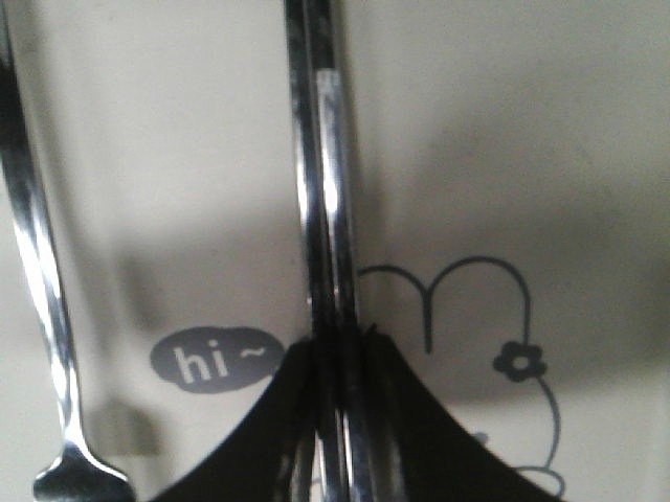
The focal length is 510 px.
The sideways and vertical offset from the gripper's axis to the fork is 0.06 meters to the left and 0.02 meters down.
